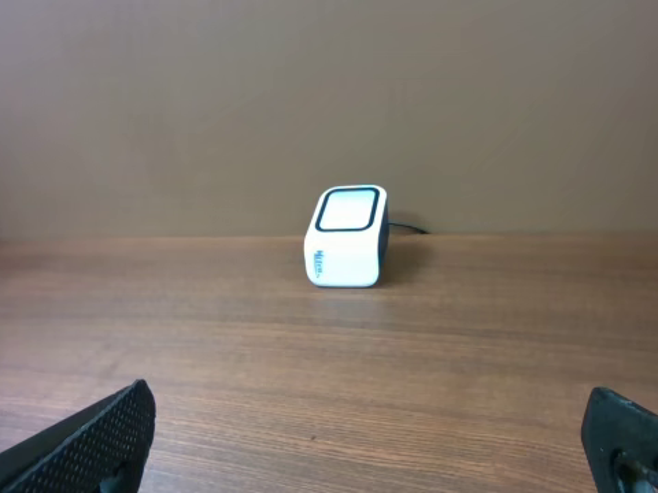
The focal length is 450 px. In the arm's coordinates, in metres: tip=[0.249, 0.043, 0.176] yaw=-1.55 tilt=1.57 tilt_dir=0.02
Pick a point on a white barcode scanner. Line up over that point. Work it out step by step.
White barcode scanner: at (347, 234)
Where the gripper would land: below the picture
Gap right in the picture: about -0.042 m
Gap up in the picture: about 0.400 m
Picture right, in the arm's axes = (cos(yaw), sin(yaw)) = (cos(-1.55), sin(-1.55)) = (0.021, -1.000)
Picture up, in the arm's axes = (-sin(yaw), cos(yaw)) = (1.000, 0.021)
Move = gap right * picture right + gap up * picture up = -0.042 * (0.021, -1.000) + 0.400 * (1.000, 0.021) = (0.399, 0.050) m
Goal = tip + move = (0.249, 0.043) + (0.399, 0.050) = (0.648, 0.093) m
Distance to move = sqrt(0.399^2 + 0.050^2) = 0.402 m
Lined up before the move (within 0.02 m)? 0.402 >= 0.02, so no
